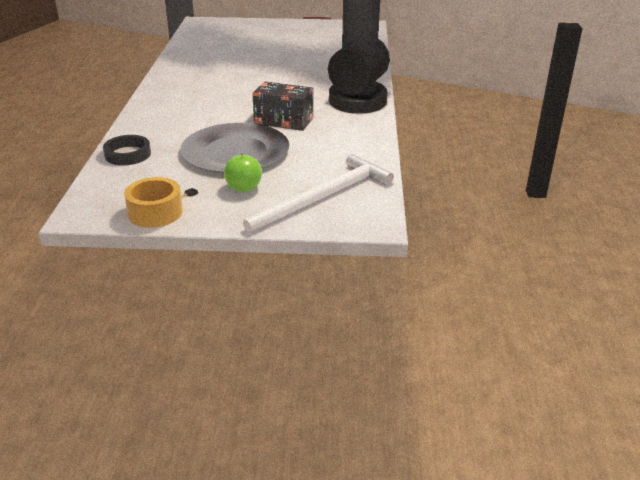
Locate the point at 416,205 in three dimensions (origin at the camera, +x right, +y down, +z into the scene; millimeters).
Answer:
(412, -147, 3006)

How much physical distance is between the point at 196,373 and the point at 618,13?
2.824 meters

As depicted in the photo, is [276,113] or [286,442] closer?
[276,113]

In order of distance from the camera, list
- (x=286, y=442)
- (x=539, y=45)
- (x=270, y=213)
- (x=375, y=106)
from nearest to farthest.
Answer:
(x=270, y=213), (x=375, y=106), (x=286, y=442), (x=539, y=45)

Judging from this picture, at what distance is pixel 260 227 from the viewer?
1.264 meters

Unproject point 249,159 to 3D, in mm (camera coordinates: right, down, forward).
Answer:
(-135, -154, 1346)

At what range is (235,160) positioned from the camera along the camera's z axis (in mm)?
1342

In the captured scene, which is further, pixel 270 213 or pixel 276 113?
pixel 276 113

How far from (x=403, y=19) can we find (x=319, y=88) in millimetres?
2458

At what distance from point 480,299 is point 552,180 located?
98.4 centimetres

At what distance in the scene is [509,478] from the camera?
6.113 feet

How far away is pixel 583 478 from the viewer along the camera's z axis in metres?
1.864

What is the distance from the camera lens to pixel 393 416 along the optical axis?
6.685 ft

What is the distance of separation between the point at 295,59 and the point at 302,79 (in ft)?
0.499

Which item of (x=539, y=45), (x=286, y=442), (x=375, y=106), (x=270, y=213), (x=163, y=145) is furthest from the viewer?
(x=539, y=45)

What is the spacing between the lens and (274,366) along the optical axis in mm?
2203

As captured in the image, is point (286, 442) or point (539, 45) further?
point (539, 45)

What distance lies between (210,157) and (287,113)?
0.721 ft

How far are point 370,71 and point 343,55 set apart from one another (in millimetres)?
73

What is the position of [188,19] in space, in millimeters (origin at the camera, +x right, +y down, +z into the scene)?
(-427, -716, 2287)

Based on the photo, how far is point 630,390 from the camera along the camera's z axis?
2.126 metres

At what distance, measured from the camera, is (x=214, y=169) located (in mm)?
1420

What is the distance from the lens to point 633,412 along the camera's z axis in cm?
205.5
